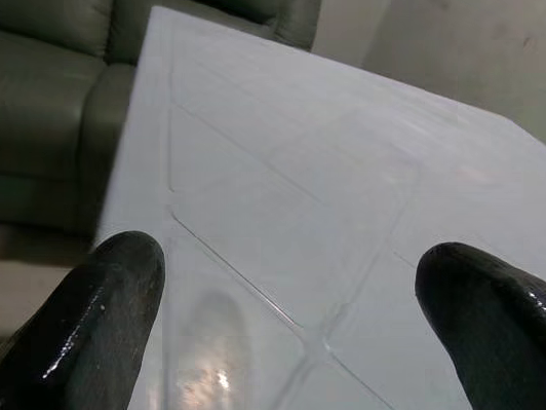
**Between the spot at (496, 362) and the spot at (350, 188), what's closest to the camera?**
The spot at (496, 362)

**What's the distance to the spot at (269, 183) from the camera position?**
Approximately 0.297 metres

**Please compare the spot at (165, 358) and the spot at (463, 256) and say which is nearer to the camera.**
The spot at (463, 256)

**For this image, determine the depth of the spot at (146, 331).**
Approximately 0.089 metres

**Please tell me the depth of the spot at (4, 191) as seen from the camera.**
Approximately 0.914 metres

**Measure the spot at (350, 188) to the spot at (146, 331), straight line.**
Approximately 0.268 metres

